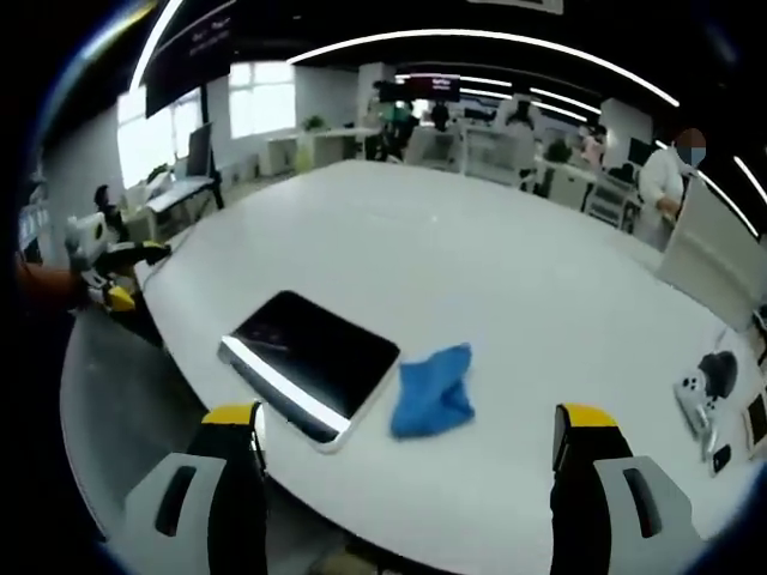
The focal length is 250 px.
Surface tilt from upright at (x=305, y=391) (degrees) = 90
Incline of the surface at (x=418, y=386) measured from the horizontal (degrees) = 24
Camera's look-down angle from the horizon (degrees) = 39
